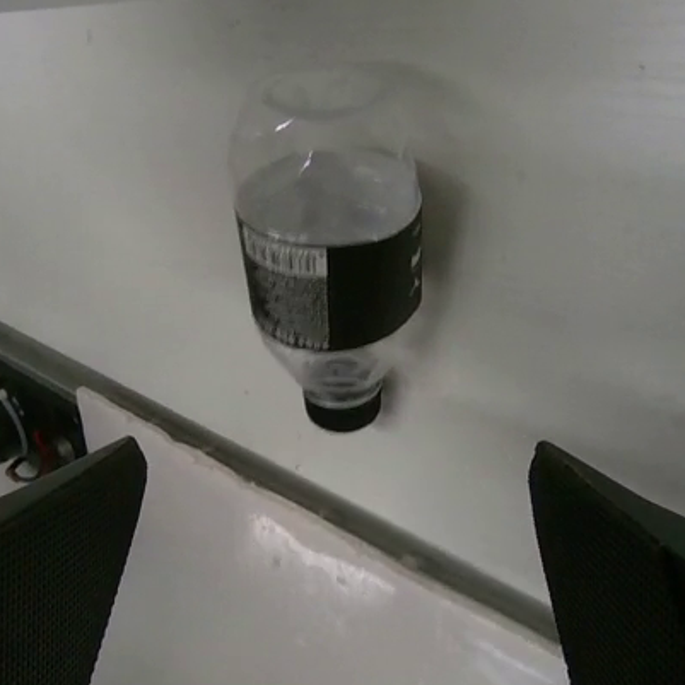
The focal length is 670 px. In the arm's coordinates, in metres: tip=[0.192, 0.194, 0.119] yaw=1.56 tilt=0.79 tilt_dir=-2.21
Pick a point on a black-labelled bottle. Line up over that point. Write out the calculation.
Black-labelled bottle: at (327, 241)
Spot straight below the gripper: (548, 320)
Offset right in the image ≈ -0.044 m
Offset up in the image ≈ 0.032 m
Image right, in the arm's axes = (cos(yaw), sin(yaw)) = (cos(1.56), sin(1.56)) = (0.011, 1.000)
Image up, in the arm's axes = (-sin(yaw), cos(yaw)) = (-1.000, 0.011)
Move = offset right × image right + offset up × image up = -0.044 × (0.011, 1.000) + 0.032 × (-1.000, 0.011) = (-0.032, -0.044) m
Target = tip + move = (0.192, 0.194) + (-0.032, -0.044) = (0.160, 0.150) m
Distance to move = √((-0.032)² + (-0.044)²) = 0.054 m
Already lined up (within 0.02 m)? 0.054 ≥ 0.02, so no
